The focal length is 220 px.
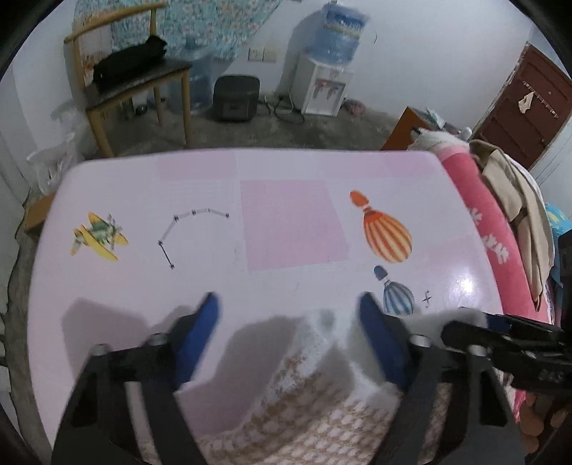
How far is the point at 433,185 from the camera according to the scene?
0.262m

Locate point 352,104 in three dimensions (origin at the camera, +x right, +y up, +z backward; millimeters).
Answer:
(472, 961, -1283)

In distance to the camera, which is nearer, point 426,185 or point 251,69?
point 426,185

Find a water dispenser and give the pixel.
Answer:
(329, 72)

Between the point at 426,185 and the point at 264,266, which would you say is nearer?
the point at 264,266

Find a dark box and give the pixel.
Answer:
(235, 93)

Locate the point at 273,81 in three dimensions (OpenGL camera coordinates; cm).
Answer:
(-7.6, 103.3, -115.0)

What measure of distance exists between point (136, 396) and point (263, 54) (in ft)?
4.966

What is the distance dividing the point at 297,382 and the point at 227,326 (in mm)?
66

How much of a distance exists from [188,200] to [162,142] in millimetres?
966

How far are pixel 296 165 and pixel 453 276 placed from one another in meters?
0.231

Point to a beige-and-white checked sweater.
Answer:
(321, 411)

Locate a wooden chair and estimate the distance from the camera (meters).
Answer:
(141, 82), 0.438 meters

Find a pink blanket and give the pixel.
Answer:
[482,214]

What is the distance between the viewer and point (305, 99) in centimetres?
110.2

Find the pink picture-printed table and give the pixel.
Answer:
(286,222)

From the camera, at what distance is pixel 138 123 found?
3.014 feet

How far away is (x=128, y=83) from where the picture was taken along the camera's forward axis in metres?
0.422

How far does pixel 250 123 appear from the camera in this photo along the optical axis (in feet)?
3.463

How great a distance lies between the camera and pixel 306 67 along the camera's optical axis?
3.219 feet

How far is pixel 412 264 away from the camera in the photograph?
8.11 inches

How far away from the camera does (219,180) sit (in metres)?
0.206

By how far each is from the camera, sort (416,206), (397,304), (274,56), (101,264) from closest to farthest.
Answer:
(101,264) < (397,304) < (416,206) < (274,56)
